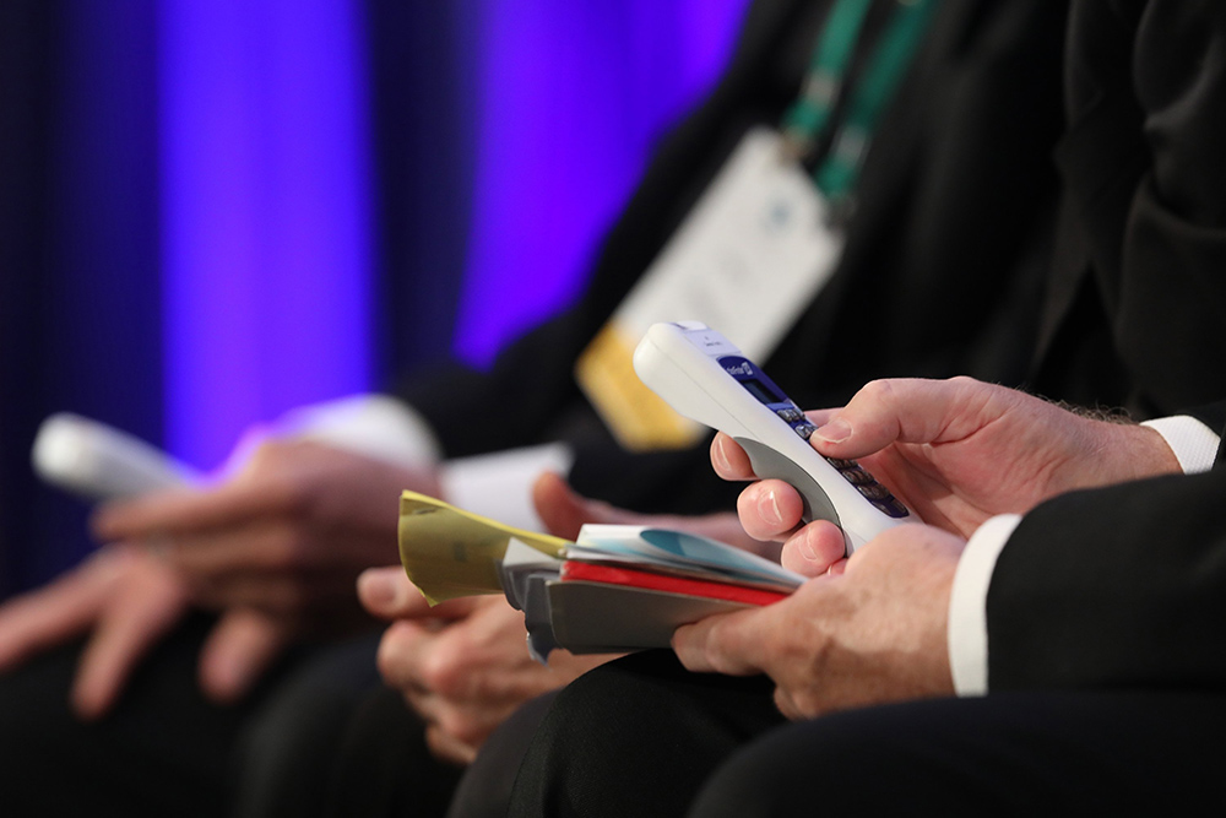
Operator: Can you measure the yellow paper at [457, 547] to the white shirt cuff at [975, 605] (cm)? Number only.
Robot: 22.8
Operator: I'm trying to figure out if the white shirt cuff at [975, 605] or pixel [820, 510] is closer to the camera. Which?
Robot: white shirt cuff at [975, 605]
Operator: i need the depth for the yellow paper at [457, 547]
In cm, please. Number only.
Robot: 76.3
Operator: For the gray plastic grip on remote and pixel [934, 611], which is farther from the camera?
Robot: gray plastic grip on remote
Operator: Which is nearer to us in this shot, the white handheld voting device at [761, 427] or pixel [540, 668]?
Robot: white handheld voting device at [761, 427]
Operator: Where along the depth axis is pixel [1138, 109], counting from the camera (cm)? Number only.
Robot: 102.2
